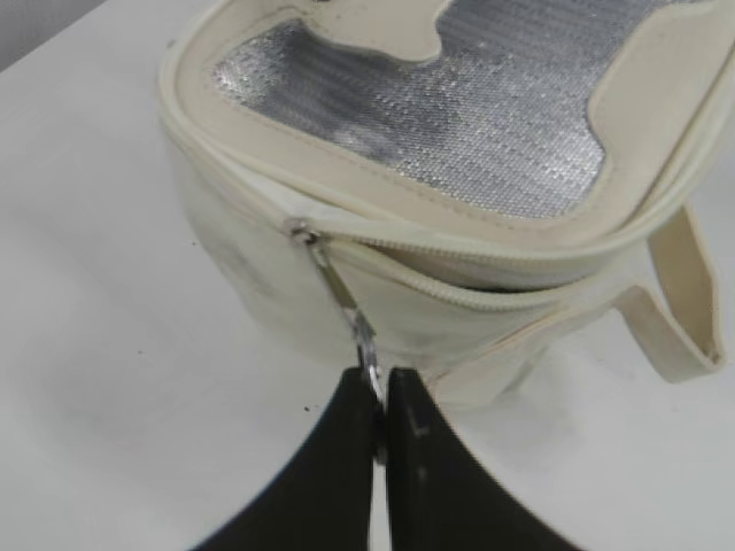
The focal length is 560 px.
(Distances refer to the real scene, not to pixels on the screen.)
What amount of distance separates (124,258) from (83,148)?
97 millimetres

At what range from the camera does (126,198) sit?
1.098ft

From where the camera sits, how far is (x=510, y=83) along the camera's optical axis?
160 millimetres

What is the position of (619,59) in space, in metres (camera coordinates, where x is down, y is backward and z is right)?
(-0.055, -0.157, 0.070)

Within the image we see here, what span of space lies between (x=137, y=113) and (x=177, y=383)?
0.196 m

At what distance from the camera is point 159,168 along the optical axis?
1.130ft

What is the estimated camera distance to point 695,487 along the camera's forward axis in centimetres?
22.4

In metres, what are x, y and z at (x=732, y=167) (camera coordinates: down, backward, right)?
(-0.048, -0.302, 0.193)

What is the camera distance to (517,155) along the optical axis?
147 mm

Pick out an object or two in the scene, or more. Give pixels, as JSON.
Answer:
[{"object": "zipper", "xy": [485, 301]}]

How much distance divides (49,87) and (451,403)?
13.76 inches

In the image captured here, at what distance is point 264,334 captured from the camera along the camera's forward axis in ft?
0.911

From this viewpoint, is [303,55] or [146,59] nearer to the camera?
[303,55]

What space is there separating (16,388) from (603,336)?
0.917 feet

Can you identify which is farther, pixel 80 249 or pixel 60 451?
pixel 80 249

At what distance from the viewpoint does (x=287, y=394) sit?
0.855 feet

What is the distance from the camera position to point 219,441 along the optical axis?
9.93 inches

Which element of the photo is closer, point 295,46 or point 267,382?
point 295,46
